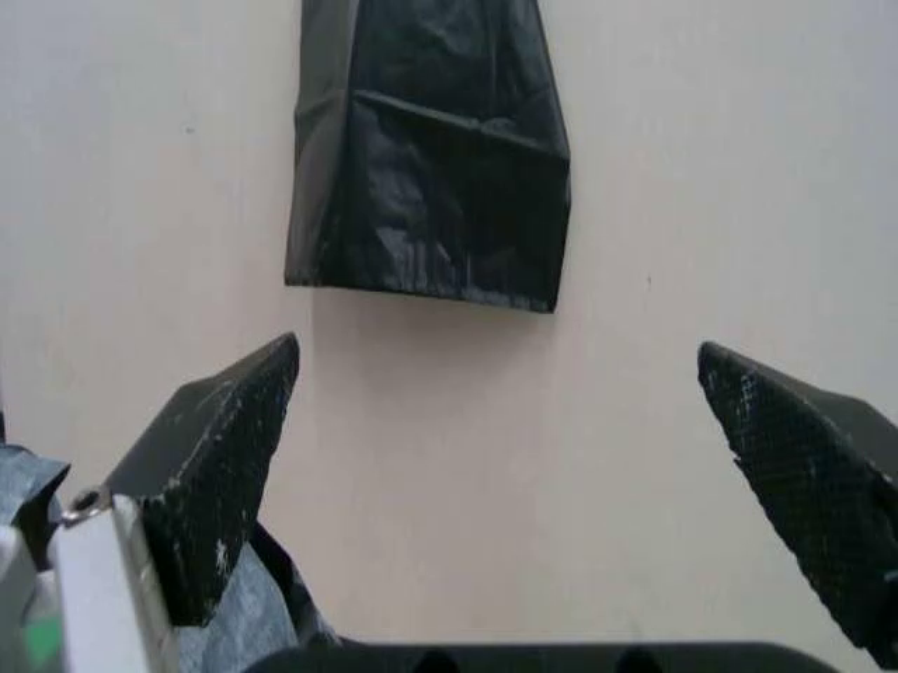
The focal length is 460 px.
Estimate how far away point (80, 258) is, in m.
0.55
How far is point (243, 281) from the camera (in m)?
0.51
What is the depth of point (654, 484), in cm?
45.5
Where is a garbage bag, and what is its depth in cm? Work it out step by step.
Location: (431, 182)
Opposite edges: (296, 140), (568, 158)
Span in the image = sqrt((568 - 296)^2 + (158 - 140)^2) = 273 px
Actual span: about 24.7 cm
Depth = focal length * actual span / span in the image = 460 * 24.7 / 273 = 41.6 cm
